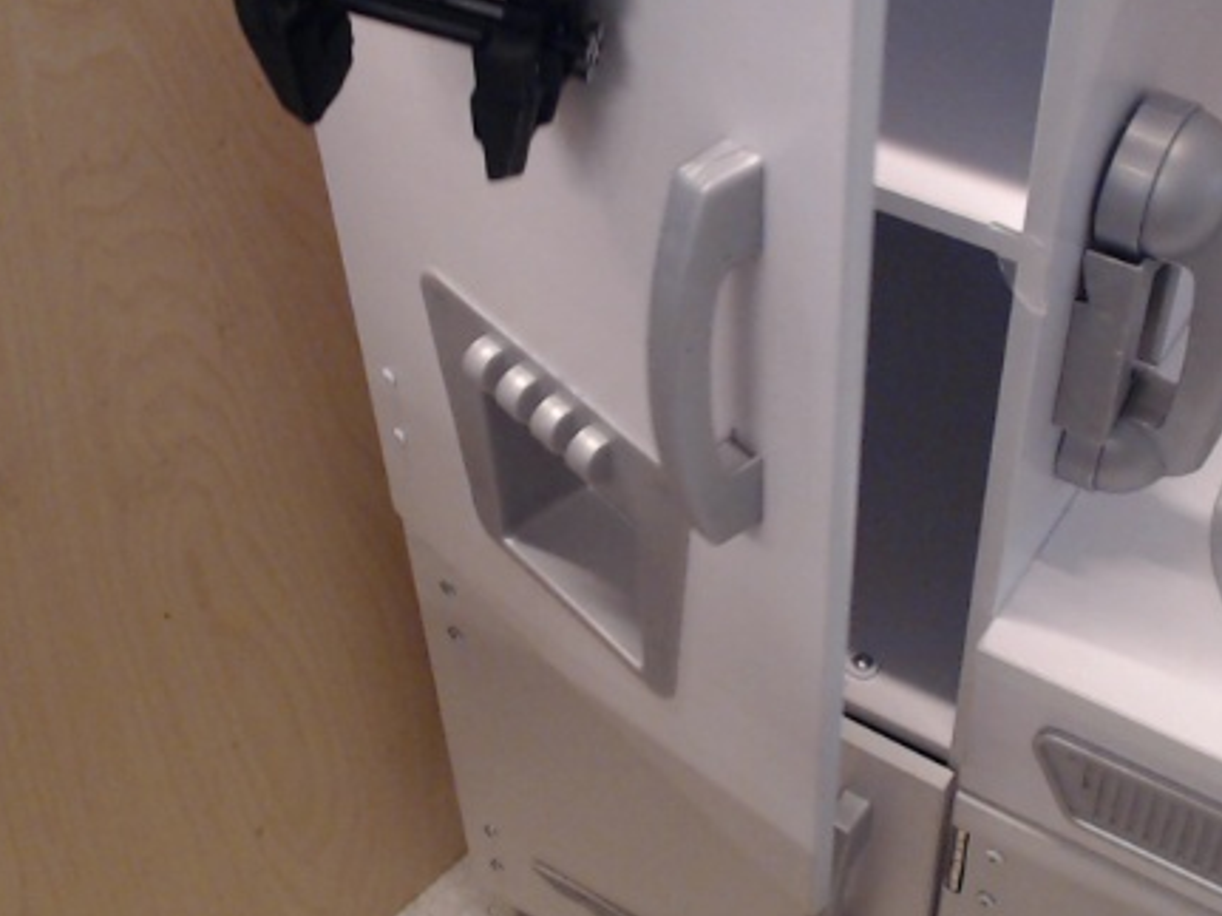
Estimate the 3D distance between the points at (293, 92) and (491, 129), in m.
0.058
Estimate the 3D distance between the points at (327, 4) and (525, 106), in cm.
5.8
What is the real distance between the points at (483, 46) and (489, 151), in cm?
3.5
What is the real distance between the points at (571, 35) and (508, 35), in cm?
1.5
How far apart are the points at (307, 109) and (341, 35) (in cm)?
2.3
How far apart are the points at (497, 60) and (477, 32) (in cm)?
1.4
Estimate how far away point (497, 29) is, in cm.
40.9
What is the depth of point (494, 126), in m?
0.429
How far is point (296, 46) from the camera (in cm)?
43.5
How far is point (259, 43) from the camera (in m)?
0.435
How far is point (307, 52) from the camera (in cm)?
44.2
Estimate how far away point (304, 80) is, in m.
0.446
